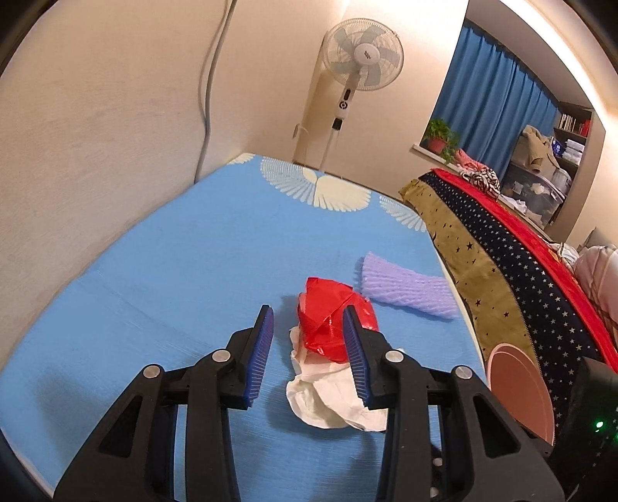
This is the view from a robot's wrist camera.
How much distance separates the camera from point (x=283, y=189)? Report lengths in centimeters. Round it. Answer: Around 46 cm.
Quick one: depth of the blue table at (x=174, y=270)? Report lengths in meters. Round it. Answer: Around 0.21 m.
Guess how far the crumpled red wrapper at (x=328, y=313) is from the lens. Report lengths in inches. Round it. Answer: Around 7 in.
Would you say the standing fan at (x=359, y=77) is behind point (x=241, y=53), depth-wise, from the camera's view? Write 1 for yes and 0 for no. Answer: 1
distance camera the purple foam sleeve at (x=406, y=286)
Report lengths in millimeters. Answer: Around 296 mm.
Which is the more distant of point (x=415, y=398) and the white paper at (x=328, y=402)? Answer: The white paper at (x=328, y=402).
